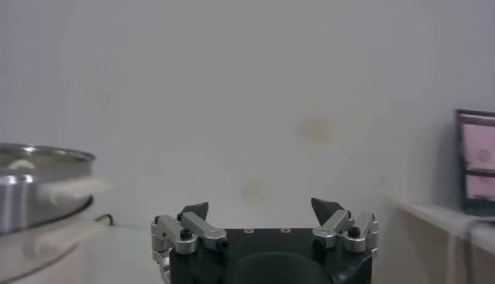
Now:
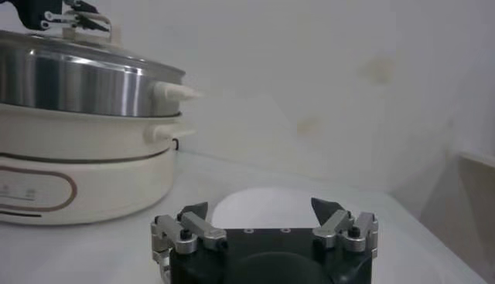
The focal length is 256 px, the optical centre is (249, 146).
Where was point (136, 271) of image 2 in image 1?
out of view
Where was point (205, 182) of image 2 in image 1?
[132, 270]
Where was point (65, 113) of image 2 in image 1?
out of view
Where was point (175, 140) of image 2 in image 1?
[108, 216]
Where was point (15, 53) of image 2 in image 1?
out of view
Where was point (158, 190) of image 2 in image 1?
out of view
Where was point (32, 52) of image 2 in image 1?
out of view
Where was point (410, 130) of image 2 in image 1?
[349, 185]
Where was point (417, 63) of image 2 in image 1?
[346, 122]
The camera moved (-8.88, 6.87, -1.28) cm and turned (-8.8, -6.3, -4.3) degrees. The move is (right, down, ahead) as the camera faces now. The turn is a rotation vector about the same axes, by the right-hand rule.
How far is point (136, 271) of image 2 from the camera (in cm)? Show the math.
Same point in image 1: out of view, so can't triangulate
Depth: about 27.6 cm
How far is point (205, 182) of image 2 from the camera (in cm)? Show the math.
Same point in image 1: (132, 270)
Lens distortion: small
Without the rotation = (132, 270) rotated by (8.8, 6.3, 4.3) degrees = (163, 213)
Parallax in x = 163 - 205 = -42 px
Pixels from centre = 163 - 249 = -86 px
Depth = (focal length * move right - pixels from centre * move ahead) / parallax = (256 * (-8.88) - (-86) * (-1.28)) / (-42) = (-2273.28 - 110.08) / (-42) = -2383.36 / (-42) = 56.7 cm
